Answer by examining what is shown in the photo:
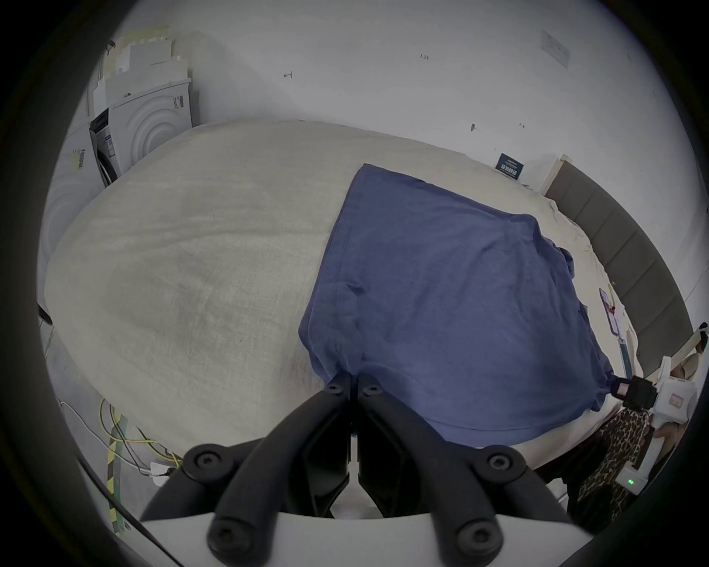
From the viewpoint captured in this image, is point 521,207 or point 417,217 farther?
point 521,207

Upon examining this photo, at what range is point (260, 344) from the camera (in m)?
0.179

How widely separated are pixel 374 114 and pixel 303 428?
1.184 meters

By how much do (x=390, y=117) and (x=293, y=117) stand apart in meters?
0.514

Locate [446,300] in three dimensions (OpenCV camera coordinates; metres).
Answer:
(0.114, 0.020, 0.245)

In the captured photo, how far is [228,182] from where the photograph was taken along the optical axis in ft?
1.100

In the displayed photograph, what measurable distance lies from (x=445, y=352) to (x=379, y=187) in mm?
319

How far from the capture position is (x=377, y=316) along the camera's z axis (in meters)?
0.215

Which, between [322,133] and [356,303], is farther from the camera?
[322,133]

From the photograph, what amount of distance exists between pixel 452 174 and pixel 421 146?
34.2cm

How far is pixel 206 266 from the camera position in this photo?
0.218 meters

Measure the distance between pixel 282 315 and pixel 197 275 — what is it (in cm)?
12.6

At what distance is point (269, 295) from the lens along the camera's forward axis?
21.1 cm

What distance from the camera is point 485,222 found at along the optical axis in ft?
1.253

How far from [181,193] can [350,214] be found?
13.99 inches

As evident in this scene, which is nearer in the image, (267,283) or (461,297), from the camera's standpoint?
(267,283)

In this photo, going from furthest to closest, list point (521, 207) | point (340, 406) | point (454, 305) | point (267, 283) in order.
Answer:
point (521, 207) > point (454, 305) > point (267, 283) > point (340, 406)

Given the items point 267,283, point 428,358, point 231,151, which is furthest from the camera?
point 231,151

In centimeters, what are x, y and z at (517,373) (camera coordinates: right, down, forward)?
(20.3, 11.2, 19.6)

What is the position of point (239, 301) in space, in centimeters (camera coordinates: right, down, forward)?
(-12.3, 1.8, 20.1)

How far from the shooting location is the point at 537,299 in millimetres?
274

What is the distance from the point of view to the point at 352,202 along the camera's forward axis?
333mm

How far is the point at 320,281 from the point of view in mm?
231
